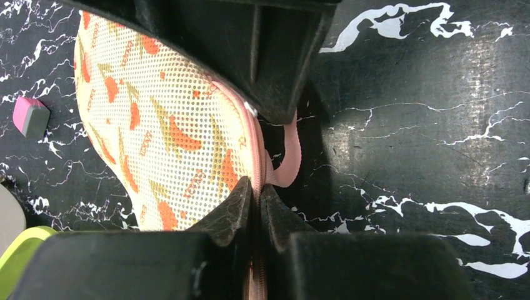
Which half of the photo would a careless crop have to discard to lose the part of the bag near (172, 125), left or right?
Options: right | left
left
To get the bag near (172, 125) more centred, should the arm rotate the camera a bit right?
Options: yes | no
no
